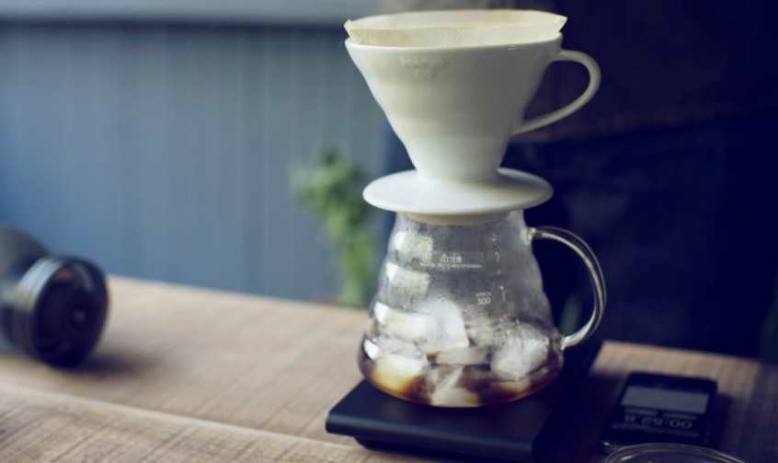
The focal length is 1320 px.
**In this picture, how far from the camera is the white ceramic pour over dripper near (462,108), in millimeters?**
700 millimeters

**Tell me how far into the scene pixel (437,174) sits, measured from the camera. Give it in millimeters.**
737 millimeters

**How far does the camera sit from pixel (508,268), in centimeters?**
75.5 centimeters

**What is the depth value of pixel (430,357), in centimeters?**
73.3 centimeters

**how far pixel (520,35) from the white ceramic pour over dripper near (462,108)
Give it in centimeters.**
5.0 centimeters

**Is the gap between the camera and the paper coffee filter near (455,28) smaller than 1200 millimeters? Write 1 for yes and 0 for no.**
1

